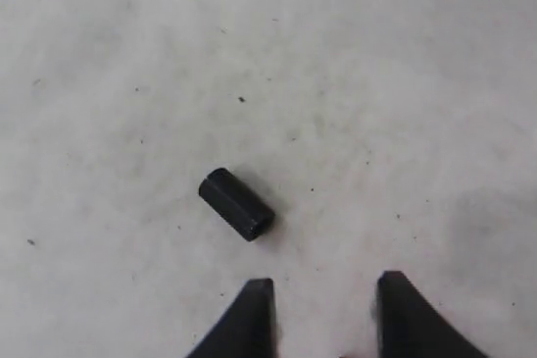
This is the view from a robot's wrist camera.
What's the span of the sleeve along its longest direction? I need it in inches.
Around 1.5 inches

Determine the physical width of the sleeve. I need it in inches.
Around 0.8 inches

